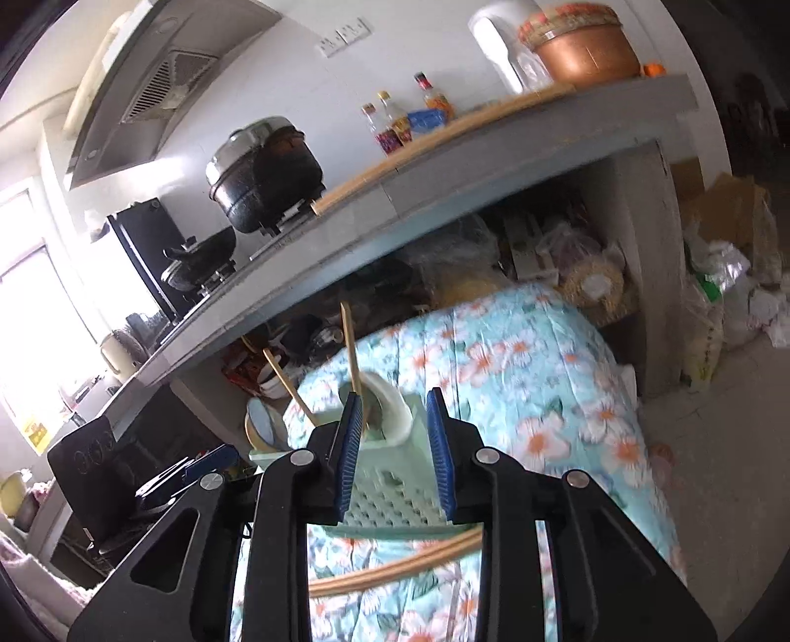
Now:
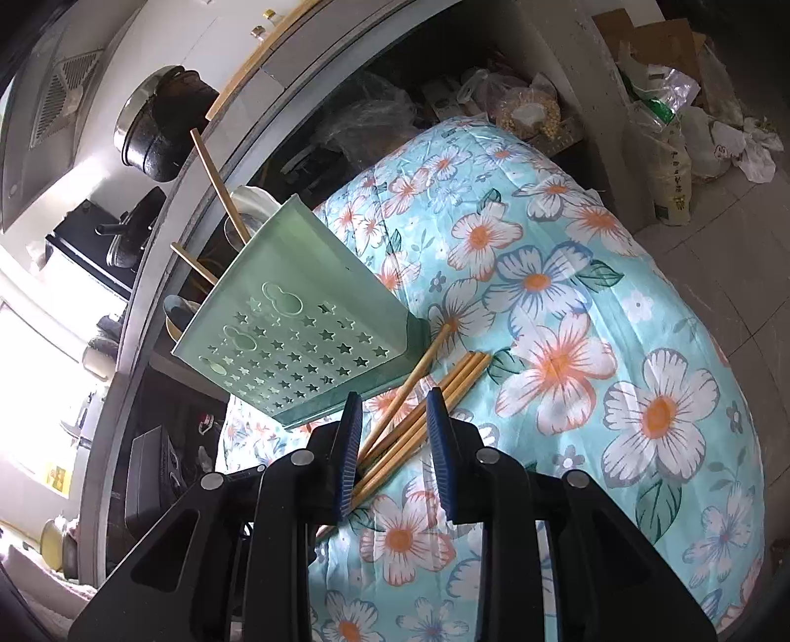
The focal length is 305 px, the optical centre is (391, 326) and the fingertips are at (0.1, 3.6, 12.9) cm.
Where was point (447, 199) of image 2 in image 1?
[518, 392]
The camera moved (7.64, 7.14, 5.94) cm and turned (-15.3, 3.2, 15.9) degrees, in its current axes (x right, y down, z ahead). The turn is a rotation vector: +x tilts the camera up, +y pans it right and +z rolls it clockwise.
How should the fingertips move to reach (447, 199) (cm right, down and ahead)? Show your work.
Same point in image 1: (518, 392)
Lens distortion: too large to triangulate
Depth ≈ 27.5 cm
Right of the camera ≈ 5.4 cm
Down from the camera ≈ -12.3 cm
Offset = (right, down, depth) - fingertips = (5.4, -12.3, 27.5) - (0.1, 3.6, 12.9) = (5.3, -15.9, 14.6) cm
Between the fingers? no
